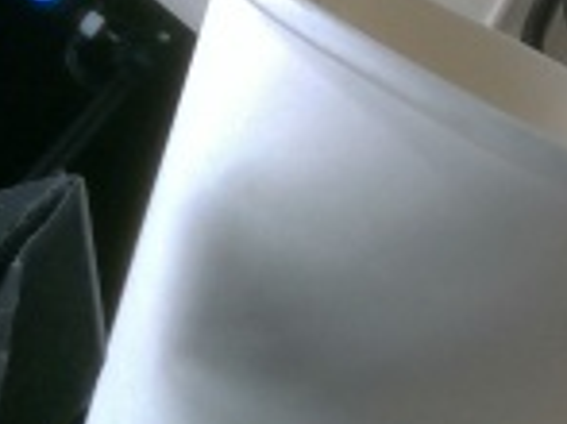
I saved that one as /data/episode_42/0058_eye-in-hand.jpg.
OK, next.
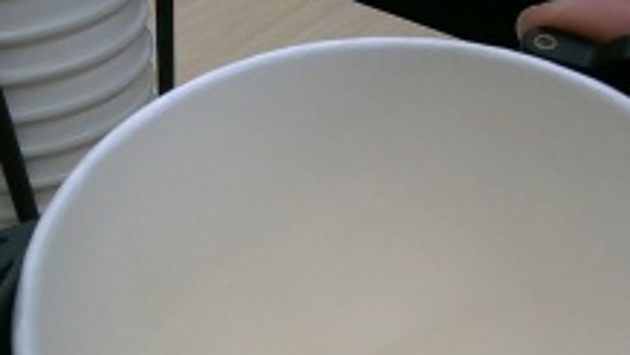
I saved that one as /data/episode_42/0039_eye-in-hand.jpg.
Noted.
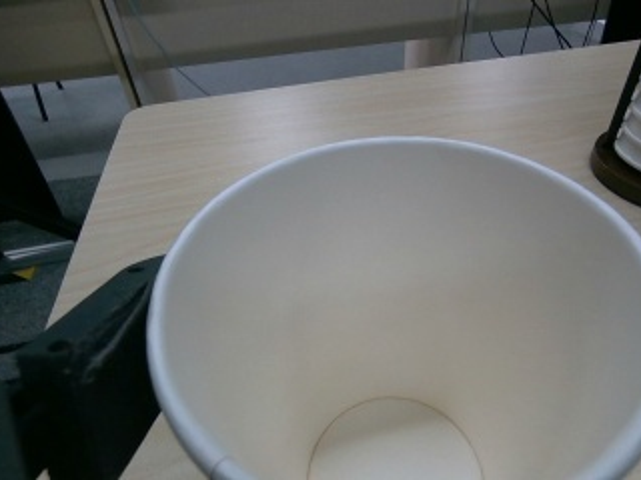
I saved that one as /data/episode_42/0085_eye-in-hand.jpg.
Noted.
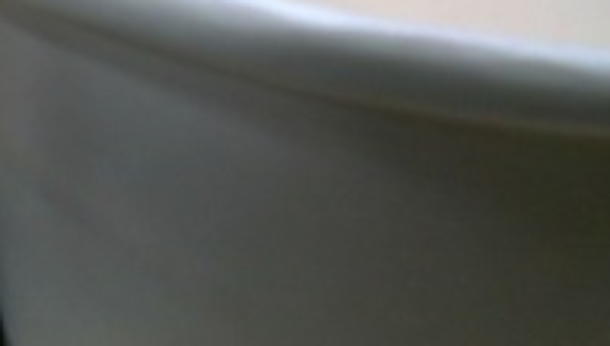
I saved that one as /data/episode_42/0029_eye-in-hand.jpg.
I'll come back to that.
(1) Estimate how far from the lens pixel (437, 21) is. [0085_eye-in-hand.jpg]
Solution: 1.548 m.
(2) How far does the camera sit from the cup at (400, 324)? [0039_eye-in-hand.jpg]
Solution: 0.134 m.
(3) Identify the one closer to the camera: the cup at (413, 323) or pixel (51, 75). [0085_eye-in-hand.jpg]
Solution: The cup at (413, 323).
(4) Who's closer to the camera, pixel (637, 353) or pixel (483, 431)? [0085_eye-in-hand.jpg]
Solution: Pixel (637, 353).
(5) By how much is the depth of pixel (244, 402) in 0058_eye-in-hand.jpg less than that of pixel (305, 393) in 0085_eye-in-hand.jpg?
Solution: 0.027 m.
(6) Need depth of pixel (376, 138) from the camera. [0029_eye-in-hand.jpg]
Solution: 0.038 m.
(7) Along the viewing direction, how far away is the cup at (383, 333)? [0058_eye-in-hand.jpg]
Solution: 0.086 m.
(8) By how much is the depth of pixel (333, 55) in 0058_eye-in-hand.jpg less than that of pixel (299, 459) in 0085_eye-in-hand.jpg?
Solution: 0.043 m.
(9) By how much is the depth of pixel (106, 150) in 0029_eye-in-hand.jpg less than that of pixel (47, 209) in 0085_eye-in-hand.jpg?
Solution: 1.125 m.
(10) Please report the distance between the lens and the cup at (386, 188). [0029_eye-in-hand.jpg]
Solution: 0.040 m.
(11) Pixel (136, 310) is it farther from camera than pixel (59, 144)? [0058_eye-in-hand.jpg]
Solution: Nope.
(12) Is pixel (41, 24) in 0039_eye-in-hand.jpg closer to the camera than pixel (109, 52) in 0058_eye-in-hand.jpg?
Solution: Yep.
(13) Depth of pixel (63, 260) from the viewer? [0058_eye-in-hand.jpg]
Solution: 0.090 m.
